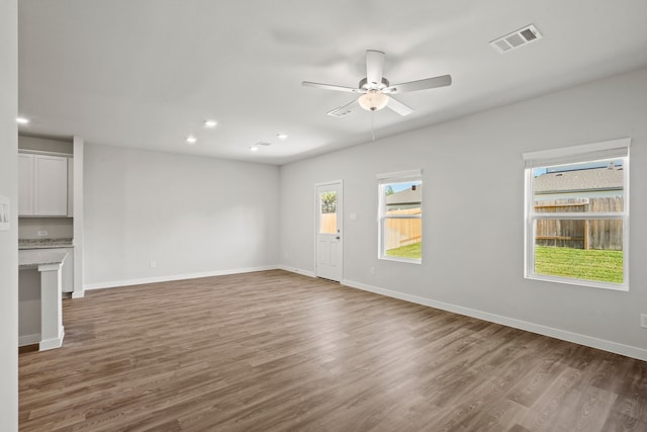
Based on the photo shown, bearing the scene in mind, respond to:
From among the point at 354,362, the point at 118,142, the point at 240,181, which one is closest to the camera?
the point at 354,362

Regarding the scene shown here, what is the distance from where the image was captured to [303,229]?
24.7ft

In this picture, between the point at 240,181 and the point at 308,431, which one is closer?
the point at 308,431

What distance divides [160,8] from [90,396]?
285cm

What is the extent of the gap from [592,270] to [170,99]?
518 centimetres

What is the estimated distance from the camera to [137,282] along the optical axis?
246 inches

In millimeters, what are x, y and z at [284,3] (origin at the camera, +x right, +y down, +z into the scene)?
(-260, -1420, 2096)

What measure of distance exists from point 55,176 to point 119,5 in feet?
15.1

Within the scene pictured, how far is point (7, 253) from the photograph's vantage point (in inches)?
43.4

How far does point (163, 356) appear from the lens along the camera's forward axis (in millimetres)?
3010

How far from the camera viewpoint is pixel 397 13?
7.18 feet

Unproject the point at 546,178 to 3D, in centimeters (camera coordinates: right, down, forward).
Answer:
(262, -44, 369)

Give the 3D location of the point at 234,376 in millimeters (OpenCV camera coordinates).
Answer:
(-751, 1349, 2629)

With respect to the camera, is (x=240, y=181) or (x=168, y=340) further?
(x=240, y=181)

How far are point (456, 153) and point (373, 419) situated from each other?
3.60 metres

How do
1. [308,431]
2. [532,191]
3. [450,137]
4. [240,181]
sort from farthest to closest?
[240,181] → [450,137] → [532,191] → [308,431]

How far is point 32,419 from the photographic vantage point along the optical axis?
2066mm

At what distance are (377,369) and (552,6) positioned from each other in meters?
3.05

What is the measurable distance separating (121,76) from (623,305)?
5.43 m

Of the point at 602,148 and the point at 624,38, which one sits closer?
the point at 624,38

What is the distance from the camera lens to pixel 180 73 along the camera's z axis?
3086 millimetres

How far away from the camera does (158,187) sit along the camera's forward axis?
650 cm

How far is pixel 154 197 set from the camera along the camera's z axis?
21.2ft
